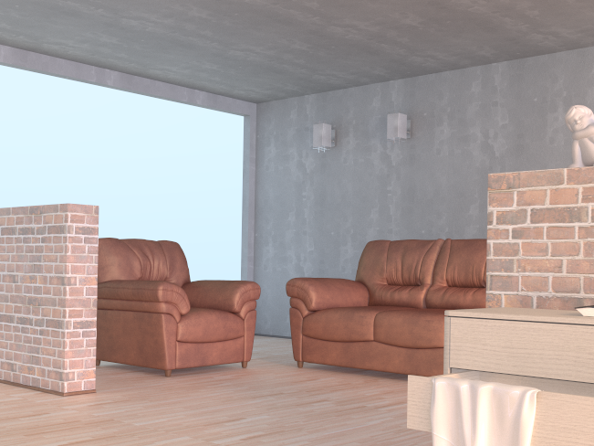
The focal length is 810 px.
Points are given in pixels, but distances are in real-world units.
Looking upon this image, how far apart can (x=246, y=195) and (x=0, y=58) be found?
294 centimetres

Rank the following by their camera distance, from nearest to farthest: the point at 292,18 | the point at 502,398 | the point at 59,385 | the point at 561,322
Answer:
the point at 502,398, the point at 561,322, the point at 59,385, the point at 292,18

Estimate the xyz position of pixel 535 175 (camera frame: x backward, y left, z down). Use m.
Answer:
(-2.63, -0.77, -0.15)

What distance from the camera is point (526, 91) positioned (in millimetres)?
6632

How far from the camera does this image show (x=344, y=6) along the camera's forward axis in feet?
17.9

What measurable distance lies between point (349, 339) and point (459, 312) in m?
3.28

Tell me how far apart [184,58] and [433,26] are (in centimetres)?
220

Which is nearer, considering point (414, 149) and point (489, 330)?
point (489, 330)

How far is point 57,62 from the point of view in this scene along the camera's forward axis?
22.9ft

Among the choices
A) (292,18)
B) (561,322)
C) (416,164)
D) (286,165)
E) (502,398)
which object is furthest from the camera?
(286,165)

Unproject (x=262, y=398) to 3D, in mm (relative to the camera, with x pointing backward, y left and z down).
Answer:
(-4430, 191, 970)

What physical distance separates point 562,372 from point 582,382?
0.18 ft

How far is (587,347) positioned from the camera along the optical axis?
202 centimetres

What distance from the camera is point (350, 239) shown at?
7.77m

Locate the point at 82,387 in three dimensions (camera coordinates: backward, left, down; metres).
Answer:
(-4.49, 1.20, 0.92)

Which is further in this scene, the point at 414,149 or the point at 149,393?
the point at 414,149

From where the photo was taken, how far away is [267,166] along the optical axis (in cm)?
857

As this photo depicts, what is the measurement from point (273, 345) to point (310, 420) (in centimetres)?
374

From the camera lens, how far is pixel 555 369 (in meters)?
2.07

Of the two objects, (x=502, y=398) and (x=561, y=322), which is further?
(x=561, y=322)

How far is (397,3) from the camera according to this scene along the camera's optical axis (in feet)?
17.6

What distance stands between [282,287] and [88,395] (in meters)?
4.02

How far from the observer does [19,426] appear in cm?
357
